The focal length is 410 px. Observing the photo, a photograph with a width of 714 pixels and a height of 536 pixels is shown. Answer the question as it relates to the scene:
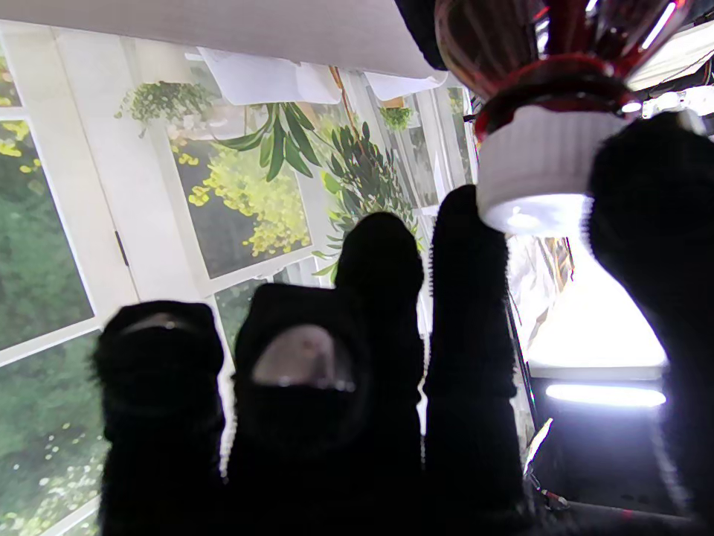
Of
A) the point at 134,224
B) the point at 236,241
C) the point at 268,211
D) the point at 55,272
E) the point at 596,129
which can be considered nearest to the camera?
the point at 596,129

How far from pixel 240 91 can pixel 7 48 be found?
267 millimetres

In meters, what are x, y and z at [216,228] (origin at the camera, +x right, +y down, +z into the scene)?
(-0.184, -0.051, 0.520)

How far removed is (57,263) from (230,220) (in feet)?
0.694

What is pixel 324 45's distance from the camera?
0.616m

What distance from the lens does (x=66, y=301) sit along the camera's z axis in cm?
37.6

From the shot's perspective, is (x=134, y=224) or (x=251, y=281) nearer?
(x=134, y=224)

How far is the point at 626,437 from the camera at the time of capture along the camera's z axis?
2.649 m

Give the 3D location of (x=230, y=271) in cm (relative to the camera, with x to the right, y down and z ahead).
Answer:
(-16.9, 0.4, 53.7)

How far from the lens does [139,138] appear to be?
0.440 meters

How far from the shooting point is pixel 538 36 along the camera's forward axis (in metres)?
0.089

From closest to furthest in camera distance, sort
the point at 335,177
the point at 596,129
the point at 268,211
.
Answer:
1. the point at 596,129
2. the point at 268,211
3. the point at 335,177

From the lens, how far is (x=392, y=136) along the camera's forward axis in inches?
39.60

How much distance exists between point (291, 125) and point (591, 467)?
9.735ft

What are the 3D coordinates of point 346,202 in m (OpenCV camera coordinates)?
(-0.021, -0.121, 0.754)

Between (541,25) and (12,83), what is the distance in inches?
17.98

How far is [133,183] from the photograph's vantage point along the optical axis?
17.10 inches

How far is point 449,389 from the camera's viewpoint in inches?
4.13

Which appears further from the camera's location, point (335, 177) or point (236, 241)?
point (335, 177)

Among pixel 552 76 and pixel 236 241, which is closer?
pixel 552 76

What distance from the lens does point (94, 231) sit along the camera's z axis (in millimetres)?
401

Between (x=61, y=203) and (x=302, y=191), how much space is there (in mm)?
350

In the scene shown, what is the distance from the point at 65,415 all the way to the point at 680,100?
254.9cm
